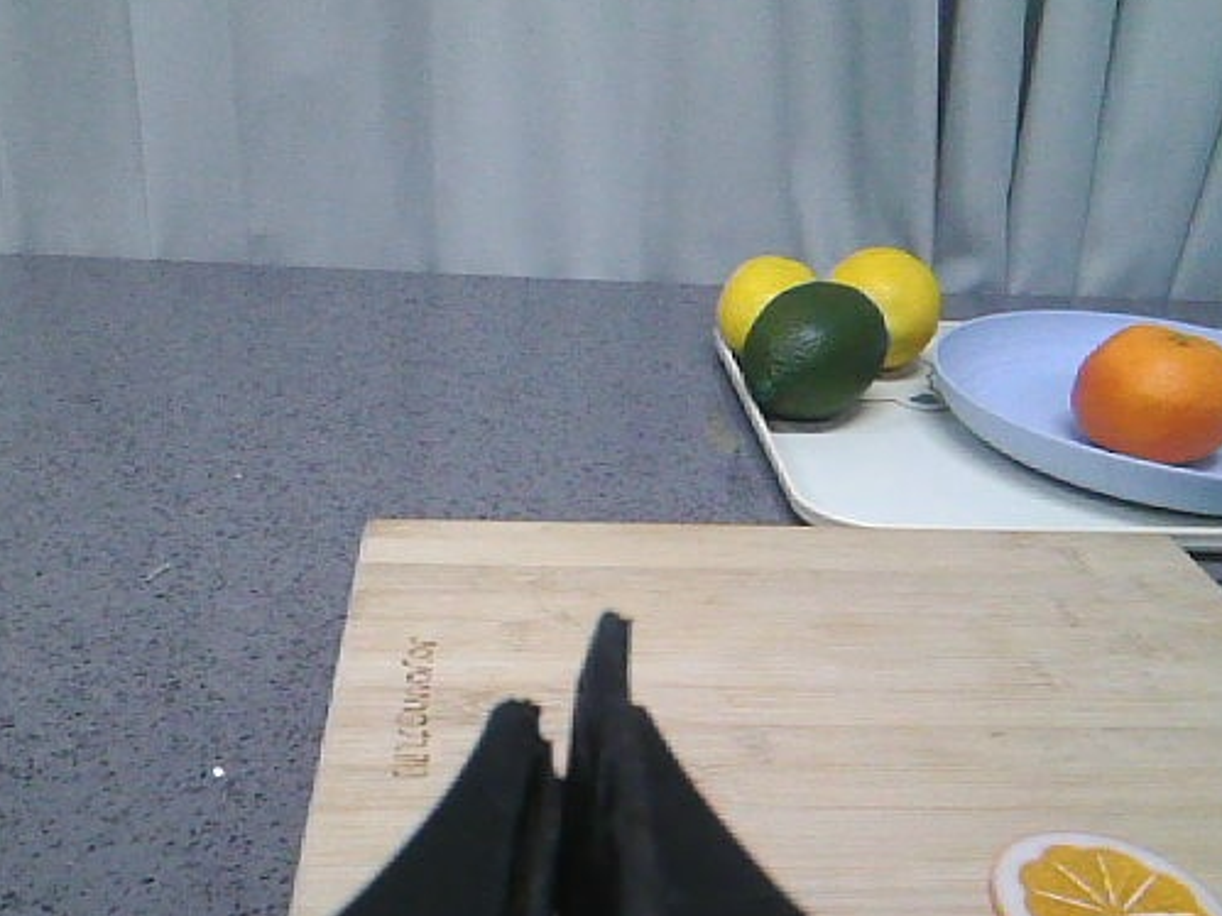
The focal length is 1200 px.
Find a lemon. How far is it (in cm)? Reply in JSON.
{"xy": [887, 300], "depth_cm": 65.6}
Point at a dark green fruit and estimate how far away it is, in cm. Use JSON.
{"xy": [819, 349], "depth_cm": 58.8}
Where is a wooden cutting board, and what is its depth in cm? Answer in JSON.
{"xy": [777, 647], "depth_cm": 41.0}
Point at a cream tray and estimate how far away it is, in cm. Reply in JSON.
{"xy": [875, 486], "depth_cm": 56.3}
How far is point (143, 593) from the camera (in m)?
0.45
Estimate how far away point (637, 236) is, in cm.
82.3
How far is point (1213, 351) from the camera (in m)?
0.56
